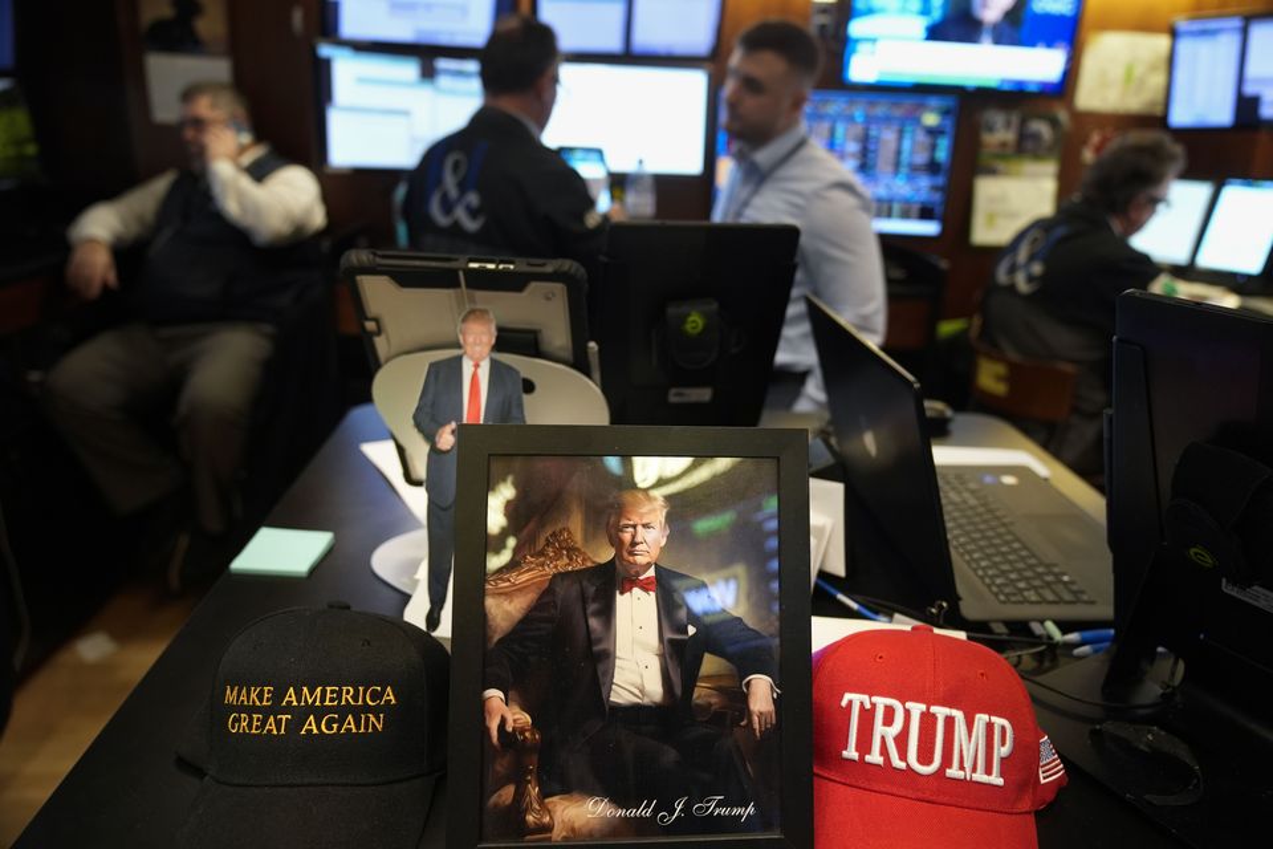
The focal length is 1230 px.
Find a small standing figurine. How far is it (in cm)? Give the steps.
Position in the image: (436, 423)
Endpoints: (426, 625), (484, 309)
Span in pixels = √((484 − 426)² + (625 − 309)²) = 321 px
Physical span ≈ 25.2 cm
Distance = focal length × physical span ÷ span in pixels = 1230 × 25.2 ÷ 321 = 96.6 cm
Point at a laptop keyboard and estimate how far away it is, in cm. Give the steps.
Position in the image: (1000, 548)
Endpoints: (938, 482), (1089, 604)
Span in pixels = √((1089 − 938)² + (604 − 482)²) = 194 px
Physical span ≈ 18.4 cm
Distance = focal length × physical span ÷ span in pixels = 1230 × 18.4 ÷ 194 = 116.7 cm
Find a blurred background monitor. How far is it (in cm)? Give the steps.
Position in the image: (882, 150)
Endpoints: (718, 124), (948, 171)
Span in pixels = √((948 − 718)² + (171 − 124)²) = 235 px
Physical span ≈ 53.3 cm
Distance = focal length × physical span ÷ span in pixels = 1230 × 53.3 ÷ 235 = 279.0 cm
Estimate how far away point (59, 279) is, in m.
2.16
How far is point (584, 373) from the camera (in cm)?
99.5
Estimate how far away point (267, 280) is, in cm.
232.4
